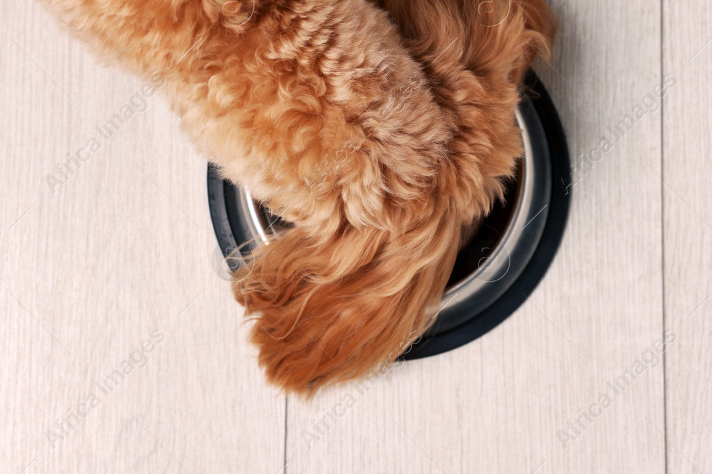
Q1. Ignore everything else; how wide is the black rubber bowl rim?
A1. 0.206 m.

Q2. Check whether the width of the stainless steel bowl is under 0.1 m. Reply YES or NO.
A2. NO.

